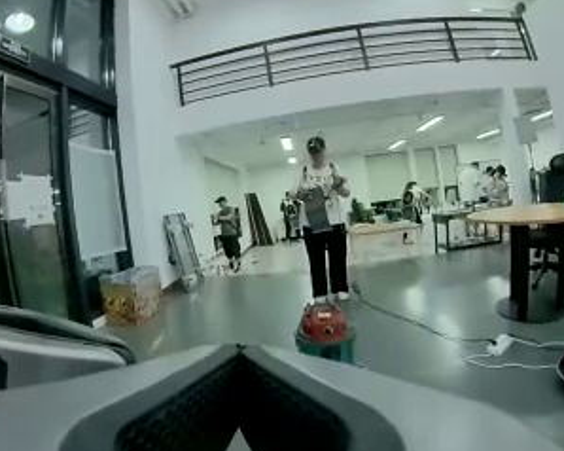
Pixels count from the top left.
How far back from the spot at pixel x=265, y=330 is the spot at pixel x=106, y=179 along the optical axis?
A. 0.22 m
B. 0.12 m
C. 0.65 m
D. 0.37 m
C. 0.65 m
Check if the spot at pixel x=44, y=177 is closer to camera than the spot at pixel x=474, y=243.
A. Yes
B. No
A. Yes
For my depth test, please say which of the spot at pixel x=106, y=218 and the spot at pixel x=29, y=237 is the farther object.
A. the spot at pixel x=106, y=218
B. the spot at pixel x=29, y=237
A. the spot at pixel x=106, y=218
